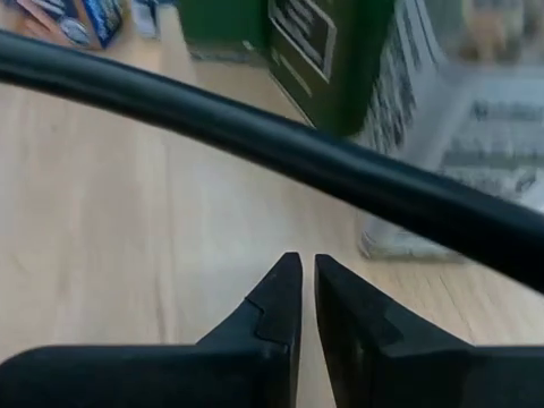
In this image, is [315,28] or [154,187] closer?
[315,28]

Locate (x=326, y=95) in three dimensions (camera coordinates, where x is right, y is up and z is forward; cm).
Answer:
(2.0, 3.9, 13.3)

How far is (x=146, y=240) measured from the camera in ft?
0.578

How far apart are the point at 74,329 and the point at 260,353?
0.489 feet

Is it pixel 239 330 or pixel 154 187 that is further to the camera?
pixel 154 187

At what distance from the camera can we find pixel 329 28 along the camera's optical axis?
4.51 inches

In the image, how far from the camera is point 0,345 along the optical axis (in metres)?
0.151

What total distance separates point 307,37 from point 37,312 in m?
0.158

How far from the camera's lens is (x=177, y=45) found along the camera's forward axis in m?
0.186

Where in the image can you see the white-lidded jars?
(472, 135)

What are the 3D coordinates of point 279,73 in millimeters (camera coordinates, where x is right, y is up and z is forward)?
(3, 57, 160)

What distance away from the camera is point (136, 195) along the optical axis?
0.191 metres

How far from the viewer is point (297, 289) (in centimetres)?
8.1

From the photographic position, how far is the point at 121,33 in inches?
10.57

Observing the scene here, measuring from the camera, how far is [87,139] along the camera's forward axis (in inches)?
8.36

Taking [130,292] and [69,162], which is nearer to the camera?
[130,292]
